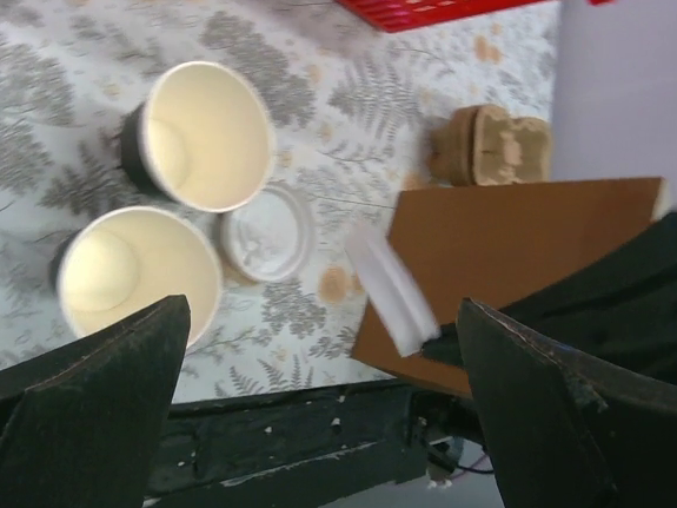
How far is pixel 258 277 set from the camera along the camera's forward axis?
1.327 feet

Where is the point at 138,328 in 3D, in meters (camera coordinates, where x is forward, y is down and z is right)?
(0.110, 0.018, -0.048)

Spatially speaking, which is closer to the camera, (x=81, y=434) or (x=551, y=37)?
(x=81, y=434)

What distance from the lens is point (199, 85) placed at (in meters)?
0.291

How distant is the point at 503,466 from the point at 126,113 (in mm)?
345

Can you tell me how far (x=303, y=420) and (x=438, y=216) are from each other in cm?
26.2

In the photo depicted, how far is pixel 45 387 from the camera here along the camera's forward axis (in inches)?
2.93

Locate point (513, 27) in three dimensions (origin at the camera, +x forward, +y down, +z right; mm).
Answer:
(734, -360, 280)

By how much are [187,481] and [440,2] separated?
49.7cm

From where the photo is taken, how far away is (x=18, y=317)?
30.4 cm

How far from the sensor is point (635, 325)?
18.9cm

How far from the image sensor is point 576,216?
1.329 feet

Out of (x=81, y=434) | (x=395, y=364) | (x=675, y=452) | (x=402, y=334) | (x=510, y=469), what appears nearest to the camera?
(x=675, y=452)

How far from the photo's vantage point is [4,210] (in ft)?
0.970

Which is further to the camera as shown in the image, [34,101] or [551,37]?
[551,37]

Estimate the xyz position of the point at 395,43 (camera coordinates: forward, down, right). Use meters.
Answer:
(0.546, -0.250, 0.067)

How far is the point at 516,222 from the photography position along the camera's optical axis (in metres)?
0.443

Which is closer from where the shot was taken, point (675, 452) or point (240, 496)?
point (675, 452)

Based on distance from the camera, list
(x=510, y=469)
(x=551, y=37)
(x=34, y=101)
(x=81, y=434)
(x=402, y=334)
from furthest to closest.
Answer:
1. (x=551, y=37)
2. (x=34, y=101)
3. (x=402, y=334)
4. (x=510, y=469)
5. (x=81, y=434)

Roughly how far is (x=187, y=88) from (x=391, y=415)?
1.473 feet

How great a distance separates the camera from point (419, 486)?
0.625 m

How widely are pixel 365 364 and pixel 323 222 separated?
6.67 inches

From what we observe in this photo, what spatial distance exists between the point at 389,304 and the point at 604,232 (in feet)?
0.812
